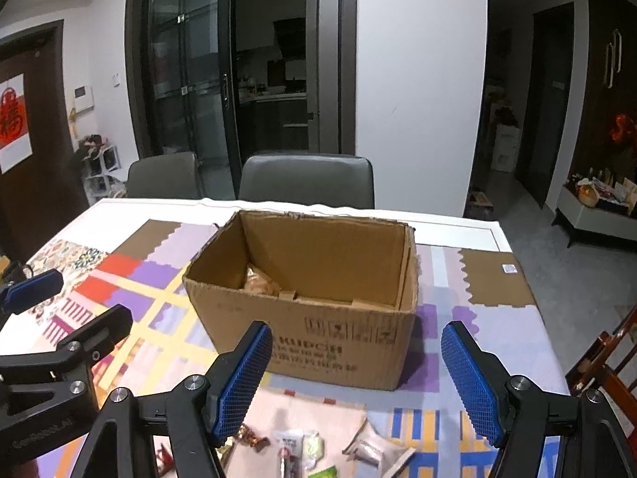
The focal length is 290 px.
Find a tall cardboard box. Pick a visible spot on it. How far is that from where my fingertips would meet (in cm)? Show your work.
Where the fingertips would meet: pixel (359, 325), depth ≈ 12.9 cm
Tall cardboard box: pixel (341, 319), depth ≈ 23.8 cm
Ahead = object depth - fingertip depth = 23.8 - 12.9 = 10.9 cm
Right of the fingertips ≈ -1.4 cm
Down from the fingertips ≈ 2.6 cm
Total distance = √(ahead² + right² + down²) = √(10.9² + (-1.4)² + 2.6²) = 11.3 cm
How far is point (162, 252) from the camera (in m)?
0.540
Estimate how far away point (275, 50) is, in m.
2.929
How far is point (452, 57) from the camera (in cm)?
103.0
